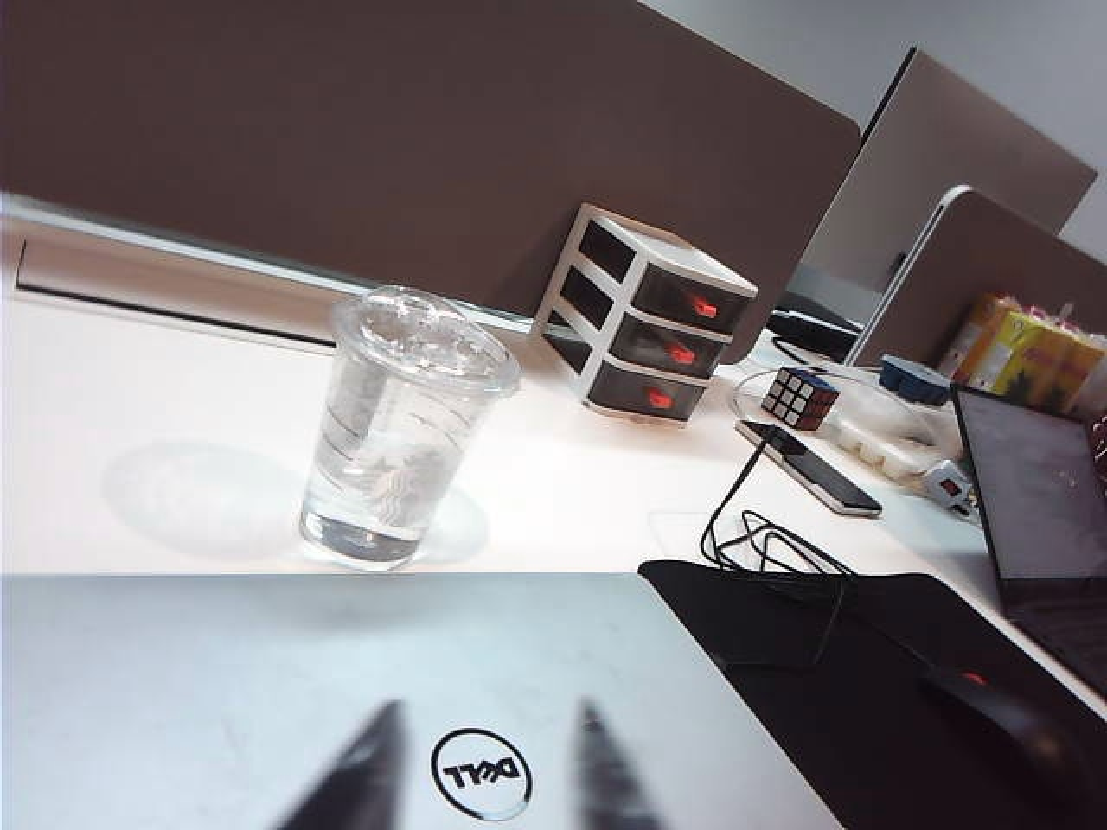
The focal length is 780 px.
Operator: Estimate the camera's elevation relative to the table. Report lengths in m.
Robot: It's 0.255 metres up.
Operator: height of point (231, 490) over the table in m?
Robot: Its height is 0.000 metres.
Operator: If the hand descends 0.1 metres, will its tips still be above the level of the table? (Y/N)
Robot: Y
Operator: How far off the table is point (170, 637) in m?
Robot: Its height is 0.024 metres.
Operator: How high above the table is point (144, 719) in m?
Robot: It's 0.025 metres up.
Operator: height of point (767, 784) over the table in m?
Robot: It's 0.022 metres up.
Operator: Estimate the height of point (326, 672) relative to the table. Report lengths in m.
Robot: Its height is 0.023 metres.
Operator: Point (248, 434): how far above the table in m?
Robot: It's 0.000 metres up.
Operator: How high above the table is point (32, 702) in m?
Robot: It's 0.025 metres up.
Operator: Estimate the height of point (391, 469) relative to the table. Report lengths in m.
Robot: It's 0.065 metres up.
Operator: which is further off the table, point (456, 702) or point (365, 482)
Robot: Point (365, 482) is higher.
